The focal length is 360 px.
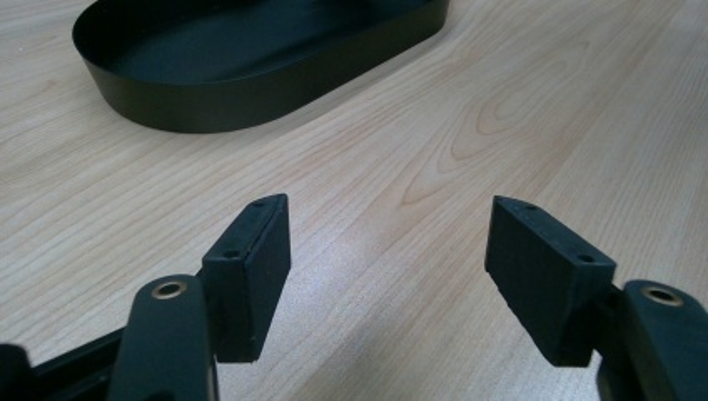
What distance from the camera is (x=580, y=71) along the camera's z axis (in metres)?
0.267

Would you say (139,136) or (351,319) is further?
(139,136)

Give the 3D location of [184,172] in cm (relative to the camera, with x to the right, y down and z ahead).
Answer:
(-8.5, -1.4, 18.1)

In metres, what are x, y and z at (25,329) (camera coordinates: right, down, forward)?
(-0.116, 0.046, 0.127)

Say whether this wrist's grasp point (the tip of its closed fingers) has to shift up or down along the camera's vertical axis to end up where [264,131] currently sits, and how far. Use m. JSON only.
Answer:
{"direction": "up", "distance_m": 0.047}

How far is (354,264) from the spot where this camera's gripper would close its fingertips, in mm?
43

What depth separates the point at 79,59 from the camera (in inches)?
9.55

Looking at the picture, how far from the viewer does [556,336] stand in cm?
7.1

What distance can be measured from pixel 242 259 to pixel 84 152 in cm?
17.0

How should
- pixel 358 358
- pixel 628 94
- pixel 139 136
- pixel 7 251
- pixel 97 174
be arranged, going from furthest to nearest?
1. pixel 628 94
2. pixel 139 136
3. pixel 97 174
4. pixel 7 251
5. pixel 358 358

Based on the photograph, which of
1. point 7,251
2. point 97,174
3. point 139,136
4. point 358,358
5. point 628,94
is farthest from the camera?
point 628,94

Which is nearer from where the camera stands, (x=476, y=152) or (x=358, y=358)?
(x=358, y=358)

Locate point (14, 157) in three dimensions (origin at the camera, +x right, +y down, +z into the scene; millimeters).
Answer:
(-171, -22, 181)

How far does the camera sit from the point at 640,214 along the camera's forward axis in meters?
0.176

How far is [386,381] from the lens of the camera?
122 mm

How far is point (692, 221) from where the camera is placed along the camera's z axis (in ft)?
0.573

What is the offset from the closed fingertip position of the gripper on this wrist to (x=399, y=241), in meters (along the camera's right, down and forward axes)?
(0.011, 0.010, 0.046)

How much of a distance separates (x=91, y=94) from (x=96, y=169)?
7.1 centimetres

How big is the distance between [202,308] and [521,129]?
20.9cm

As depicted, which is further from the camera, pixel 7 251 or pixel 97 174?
pixel 97 174

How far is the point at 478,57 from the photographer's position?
27.3 cm

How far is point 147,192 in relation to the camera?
171 mm

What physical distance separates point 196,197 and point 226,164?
0.025m

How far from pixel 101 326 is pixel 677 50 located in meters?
0.426

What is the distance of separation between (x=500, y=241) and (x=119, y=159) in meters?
0.184

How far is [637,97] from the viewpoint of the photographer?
24.5 centimetres

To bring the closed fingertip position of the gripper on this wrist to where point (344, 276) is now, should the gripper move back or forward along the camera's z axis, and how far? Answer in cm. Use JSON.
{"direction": "forward", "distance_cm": 3.4}
